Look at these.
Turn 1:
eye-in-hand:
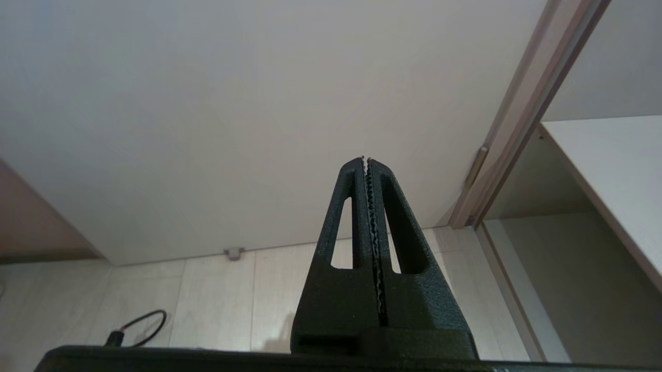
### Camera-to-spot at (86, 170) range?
Looks like 65.2 centimetres.

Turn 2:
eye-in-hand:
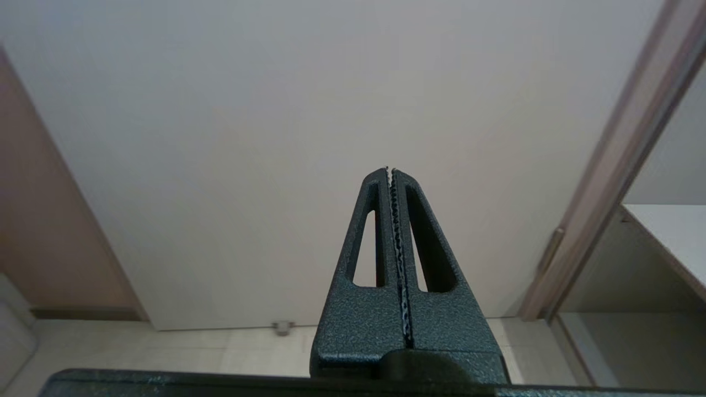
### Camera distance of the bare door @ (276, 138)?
The bare door @ (276, 138) sits about 60.1 centimetres away.

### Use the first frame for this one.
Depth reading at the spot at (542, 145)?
Its depth is about 69.8 centimetres.

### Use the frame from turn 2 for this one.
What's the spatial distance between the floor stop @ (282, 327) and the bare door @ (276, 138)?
53.3 centimetres

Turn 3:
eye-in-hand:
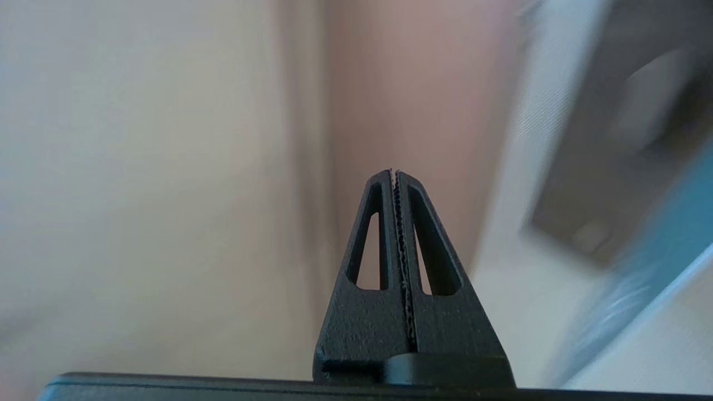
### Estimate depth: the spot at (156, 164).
About 39.7 centimetres from the camera.

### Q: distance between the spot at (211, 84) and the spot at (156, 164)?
Just about 10.8 centimetres.

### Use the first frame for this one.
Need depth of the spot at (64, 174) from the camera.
It's 65.3 centimetres away.

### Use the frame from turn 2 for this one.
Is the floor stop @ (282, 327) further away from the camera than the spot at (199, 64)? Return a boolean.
true

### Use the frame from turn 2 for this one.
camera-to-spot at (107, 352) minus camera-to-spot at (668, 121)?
About 32.7 centimetres further away.

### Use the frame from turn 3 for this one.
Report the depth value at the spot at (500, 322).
Depth: 31.0 centimetres.

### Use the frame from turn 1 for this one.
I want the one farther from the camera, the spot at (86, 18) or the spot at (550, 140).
The spot at (550, 140), it's more distant.

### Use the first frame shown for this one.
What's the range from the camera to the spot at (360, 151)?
Estimated at 69.4 centimetres.

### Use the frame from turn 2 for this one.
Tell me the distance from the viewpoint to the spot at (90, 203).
That's 67.9 centimetres.

